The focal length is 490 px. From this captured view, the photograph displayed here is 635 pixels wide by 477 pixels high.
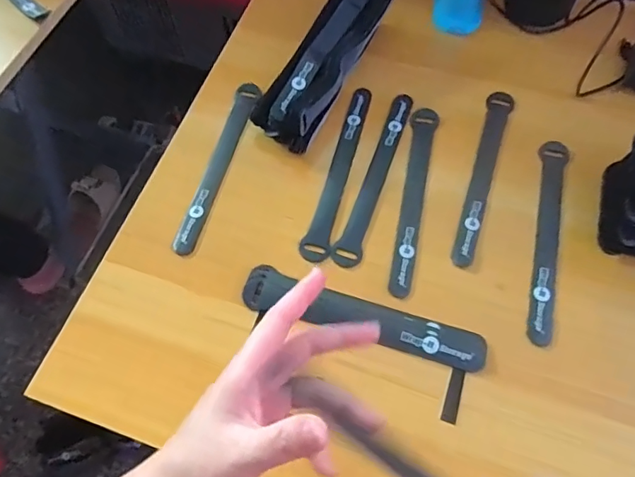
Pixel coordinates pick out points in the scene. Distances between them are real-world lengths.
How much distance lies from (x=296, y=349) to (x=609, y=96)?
44.6 cm

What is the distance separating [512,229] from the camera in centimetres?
44.3

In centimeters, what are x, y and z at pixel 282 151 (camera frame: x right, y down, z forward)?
(-3.7, -9.1, 51.6)

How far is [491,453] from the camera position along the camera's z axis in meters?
0.356

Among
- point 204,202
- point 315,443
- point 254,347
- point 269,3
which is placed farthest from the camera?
point 269,3

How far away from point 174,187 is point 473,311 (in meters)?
0.291

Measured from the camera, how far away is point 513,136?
19.42 inches

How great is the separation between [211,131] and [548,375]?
379 millimetres

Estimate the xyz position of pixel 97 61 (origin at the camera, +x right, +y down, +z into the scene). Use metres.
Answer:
(-0.469, -0.377, 1.041)

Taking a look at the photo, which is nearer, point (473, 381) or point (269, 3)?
point (473, 381)

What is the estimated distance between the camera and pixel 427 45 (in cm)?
56.5

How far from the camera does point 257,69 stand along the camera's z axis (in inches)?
21.41

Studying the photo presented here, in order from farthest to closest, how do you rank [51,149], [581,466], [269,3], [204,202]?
[51,149] → [269,3] → [204,202] → [581,466]

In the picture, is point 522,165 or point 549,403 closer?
point 549,403

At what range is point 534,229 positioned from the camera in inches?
17.45

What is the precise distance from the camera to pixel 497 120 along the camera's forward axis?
0.506 meters

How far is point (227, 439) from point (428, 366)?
195mm

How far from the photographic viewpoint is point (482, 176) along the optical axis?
0.471 m

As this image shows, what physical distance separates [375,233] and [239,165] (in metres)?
0.154

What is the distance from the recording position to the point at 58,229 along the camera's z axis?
3.234ft

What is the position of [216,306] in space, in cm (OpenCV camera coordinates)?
(-9.1, 6.1, 43.9)

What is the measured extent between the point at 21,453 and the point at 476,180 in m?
0.864
